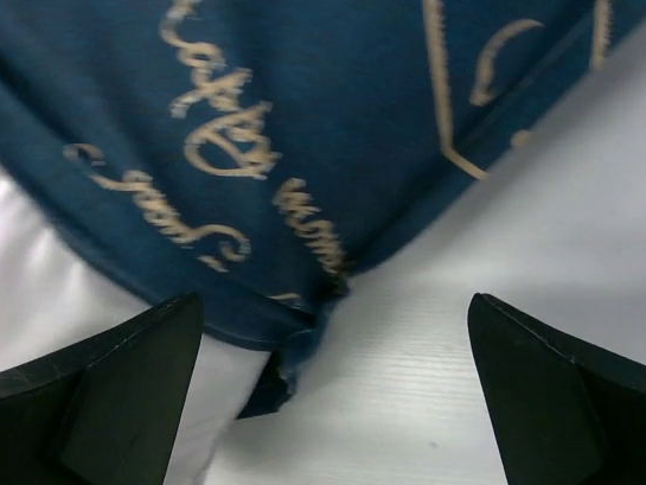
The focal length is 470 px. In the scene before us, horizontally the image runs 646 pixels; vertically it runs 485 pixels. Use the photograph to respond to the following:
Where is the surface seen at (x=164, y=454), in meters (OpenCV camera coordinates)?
(-0.041, 0.054, 0.119)

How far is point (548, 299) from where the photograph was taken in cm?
26.2

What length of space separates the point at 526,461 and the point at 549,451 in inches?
0.50

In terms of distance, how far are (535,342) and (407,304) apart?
20.0cm

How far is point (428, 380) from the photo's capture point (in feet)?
0.964

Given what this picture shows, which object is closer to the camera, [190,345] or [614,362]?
[614,362]

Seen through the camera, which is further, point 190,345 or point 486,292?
point 486,292

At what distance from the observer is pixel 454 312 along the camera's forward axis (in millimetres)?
282

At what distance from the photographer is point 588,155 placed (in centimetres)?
24.9

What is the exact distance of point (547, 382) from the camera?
0.088 metres

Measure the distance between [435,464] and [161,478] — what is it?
22.9 centimetres

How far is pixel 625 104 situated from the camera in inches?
9.47

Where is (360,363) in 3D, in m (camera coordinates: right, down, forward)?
(0.026, 0.081, 0.309)

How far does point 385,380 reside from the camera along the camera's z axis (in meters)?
0.304

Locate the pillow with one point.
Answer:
(30, 275)

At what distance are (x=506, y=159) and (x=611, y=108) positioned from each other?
2.32 inches

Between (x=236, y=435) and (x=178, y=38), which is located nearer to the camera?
(x=178, y=38)

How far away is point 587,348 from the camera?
8.9 cm
